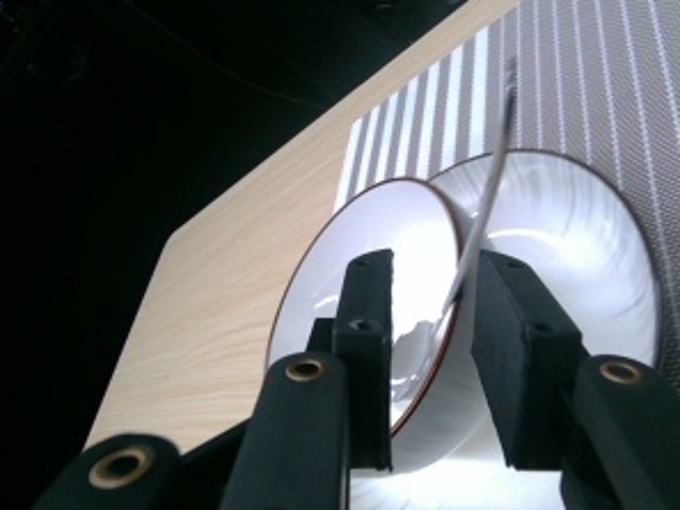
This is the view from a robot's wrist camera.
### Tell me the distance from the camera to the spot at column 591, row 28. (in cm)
25.7 cm

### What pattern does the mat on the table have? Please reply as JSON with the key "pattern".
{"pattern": "stripes"}

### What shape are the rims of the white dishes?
Round

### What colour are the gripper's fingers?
Black

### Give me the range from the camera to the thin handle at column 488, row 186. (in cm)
22.5 cm

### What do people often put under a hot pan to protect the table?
A trivet

